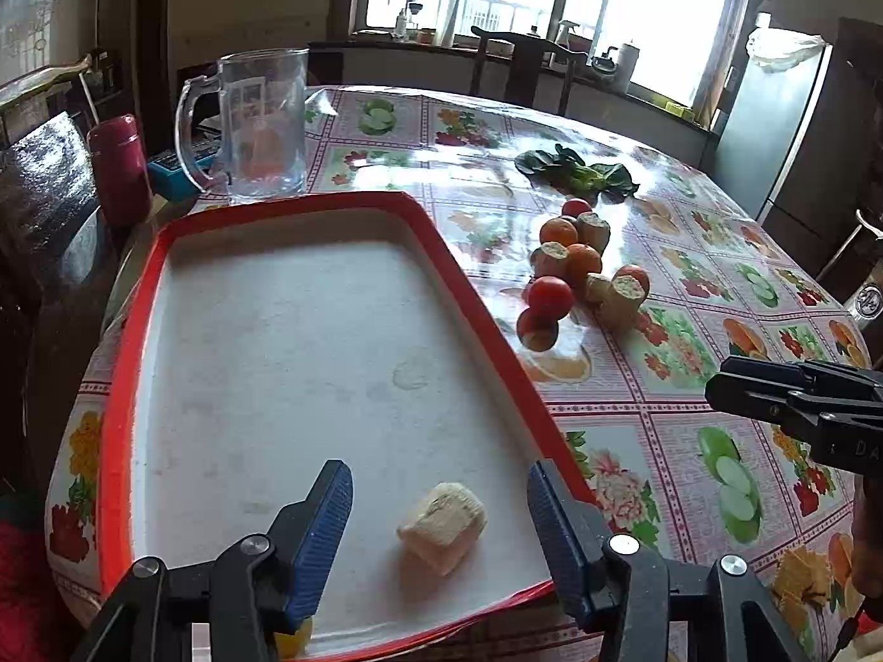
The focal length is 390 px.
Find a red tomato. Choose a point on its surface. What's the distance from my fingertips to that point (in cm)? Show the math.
Where the fingertips would meet: pixel (437, 469), depth ≈ 13.1 cm
Red tomato: pixel (548, 294), depth ≈ 25.4 cm
Ahead = object depth − fingertip depth = 25.4 − 13.1 = 12.3 cm
Right of the fingertips ≈ 7.4 cm
Down from the fingertips ≈ -8.3 cm
Straight-line distance = √(ahead² + right² + down²) = √(12.3² + 7.4² + (-8.3)²) = 16.6 cm
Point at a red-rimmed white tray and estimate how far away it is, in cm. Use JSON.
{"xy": [292, 335], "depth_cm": 22.5}
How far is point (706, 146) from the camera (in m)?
1.376
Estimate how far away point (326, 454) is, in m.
0.180
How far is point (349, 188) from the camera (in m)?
0.366
